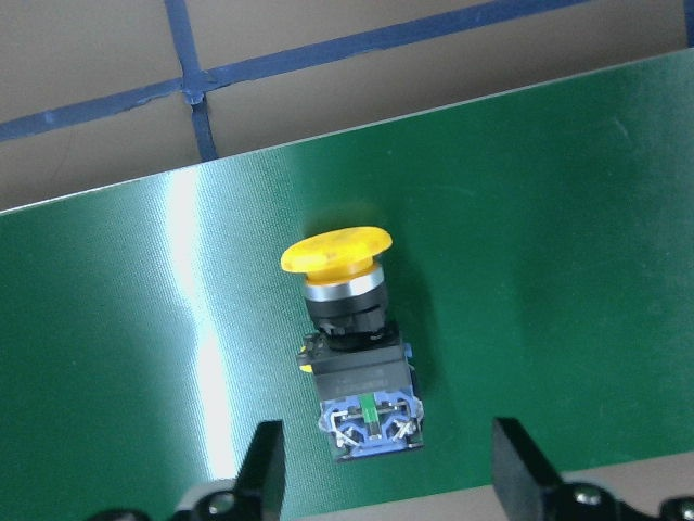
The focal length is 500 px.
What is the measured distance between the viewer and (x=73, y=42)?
25.4 cm

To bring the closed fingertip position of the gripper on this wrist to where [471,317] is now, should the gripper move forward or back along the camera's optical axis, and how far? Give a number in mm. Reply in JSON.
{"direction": "forward", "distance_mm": 35}

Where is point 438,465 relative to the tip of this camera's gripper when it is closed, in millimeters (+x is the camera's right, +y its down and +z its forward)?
(24, 25, 44)

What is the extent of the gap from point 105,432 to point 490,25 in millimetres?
254

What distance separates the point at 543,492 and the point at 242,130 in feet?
0.691

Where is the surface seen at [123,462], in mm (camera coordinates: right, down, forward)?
(-96, 86, 213)

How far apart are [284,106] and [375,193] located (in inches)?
3.69

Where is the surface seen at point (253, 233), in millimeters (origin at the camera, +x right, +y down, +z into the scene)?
(-37, -10, 194)

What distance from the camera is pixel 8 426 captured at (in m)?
0.212

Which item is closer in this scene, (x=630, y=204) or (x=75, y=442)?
(x=630, y=204)

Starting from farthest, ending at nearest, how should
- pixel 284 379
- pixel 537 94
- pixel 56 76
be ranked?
pixel 56 76 > pixel 284 379 > pixel 537 94

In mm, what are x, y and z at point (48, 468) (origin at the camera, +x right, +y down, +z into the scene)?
(-129, 89, 214)

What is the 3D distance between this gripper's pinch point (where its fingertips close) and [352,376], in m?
0.024

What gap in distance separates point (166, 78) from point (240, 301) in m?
0.131

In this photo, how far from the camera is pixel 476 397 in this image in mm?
199

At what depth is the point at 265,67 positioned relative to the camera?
251mm

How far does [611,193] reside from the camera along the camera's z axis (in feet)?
0.606

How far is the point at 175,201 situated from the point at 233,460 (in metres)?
0.109

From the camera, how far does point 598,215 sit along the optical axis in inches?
7.33

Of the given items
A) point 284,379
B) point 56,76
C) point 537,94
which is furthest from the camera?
point 56,76

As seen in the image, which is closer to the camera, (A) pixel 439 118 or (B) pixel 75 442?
(A) pixel 439 118

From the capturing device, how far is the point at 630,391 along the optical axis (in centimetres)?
19.5

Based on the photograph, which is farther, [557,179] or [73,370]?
[73,370]

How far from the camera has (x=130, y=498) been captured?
0.215m

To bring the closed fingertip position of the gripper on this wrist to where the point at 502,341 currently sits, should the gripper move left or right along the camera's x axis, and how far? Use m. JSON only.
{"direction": "right", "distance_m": 0.048}

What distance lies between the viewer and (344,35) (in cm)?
24.7

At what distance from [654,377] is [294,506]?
6.02 inches
